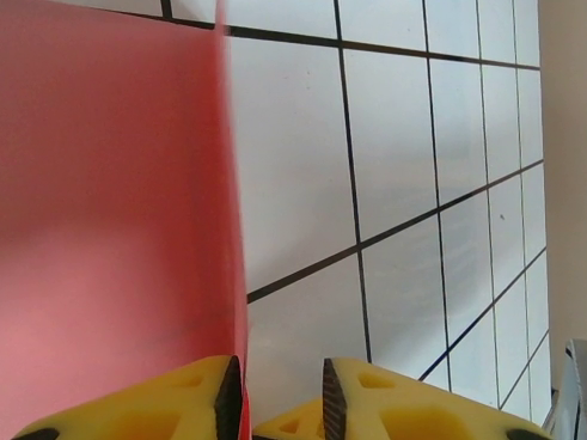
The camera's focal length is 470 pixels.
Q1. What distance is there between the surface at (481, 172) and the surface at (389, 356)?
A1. About 7 inches apart.

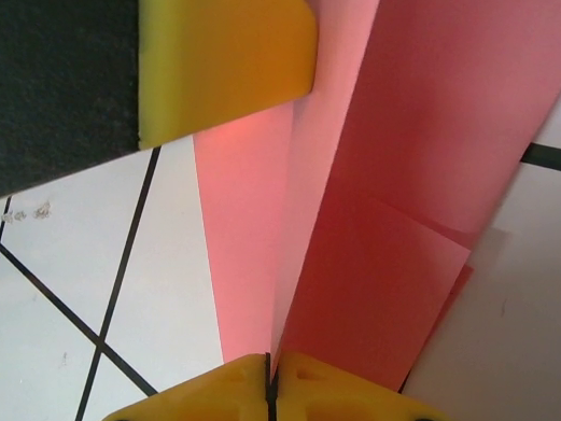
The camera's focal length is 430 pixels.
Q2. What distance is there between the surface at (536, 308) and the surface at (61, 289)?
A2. About 7 inches apart.

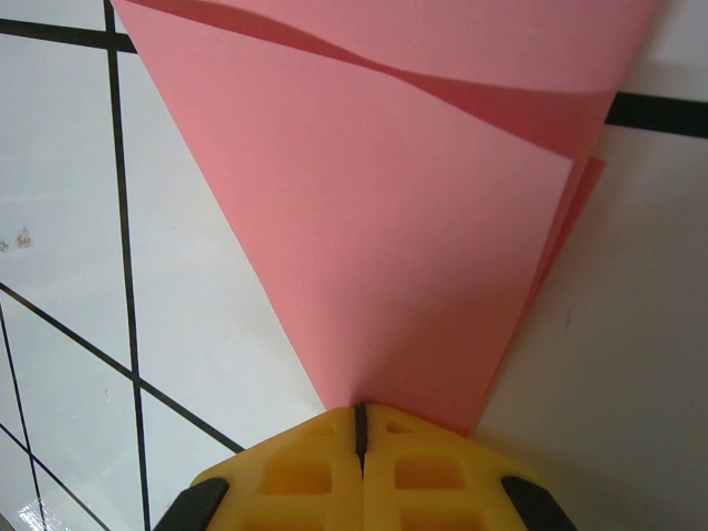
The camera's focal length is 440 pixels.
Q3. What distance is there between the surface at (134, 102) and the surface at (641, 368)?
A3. About 5 inches apart.

